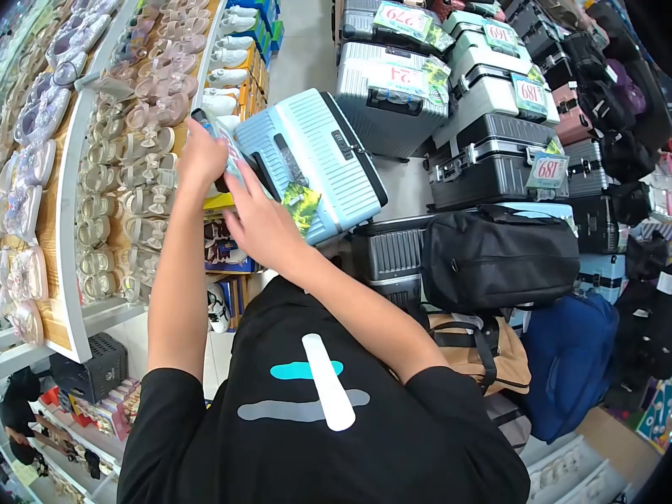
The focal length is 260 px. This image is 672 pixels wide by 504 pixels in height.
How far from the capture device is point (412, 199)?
1352 mm

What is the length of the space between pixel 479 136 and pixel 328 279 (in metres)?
0.80

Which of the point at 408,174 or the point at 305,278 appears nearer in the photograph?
the point at 305,278

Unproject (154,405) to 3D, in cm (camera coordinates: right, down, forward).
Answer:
(-18.9, 16.4, 18.6)

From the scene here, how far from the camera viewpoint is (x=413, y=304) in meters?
0.68

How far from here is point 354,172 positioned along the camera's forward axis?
0.68 meters

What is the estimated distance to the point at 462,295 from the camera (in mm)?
535

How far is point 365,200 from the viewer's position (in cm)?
69.2

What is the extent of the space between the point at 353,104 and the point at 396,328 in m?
0.77

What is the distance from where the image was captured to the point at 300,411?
24.1 centimetres

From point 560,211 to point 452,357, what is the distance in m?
0.68

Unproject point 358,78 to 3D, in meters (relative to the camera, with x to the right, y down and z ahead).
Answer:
(0.083, -0.569, 0.706)

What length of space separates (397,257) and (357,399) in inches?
19.74

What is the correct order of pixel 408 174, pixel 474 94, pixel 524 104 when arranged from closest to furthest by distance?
pixel 524 104, pixel 474 94, pixel 408 174

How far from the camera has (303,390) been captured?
282 mm

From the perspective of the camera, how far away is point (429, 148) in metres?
1.28

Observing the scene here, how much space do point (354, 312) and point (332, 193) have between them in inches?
17.00

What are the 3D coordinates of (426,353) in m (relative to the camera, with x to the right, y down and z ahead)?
(0.125, 0.137, 0.319)

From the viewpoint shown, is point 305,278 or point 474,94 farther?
point 474,94

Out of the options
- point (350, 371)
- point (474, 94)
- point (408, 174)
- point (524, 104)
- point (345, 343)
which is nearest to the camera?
point (350, 371)

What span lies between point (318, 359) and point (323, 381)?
0.05 meters

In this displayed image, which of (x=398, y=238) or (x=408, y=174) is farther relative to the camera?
(x=408, y=174)

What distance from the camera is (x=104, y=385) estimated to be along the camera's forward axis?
1.02 m
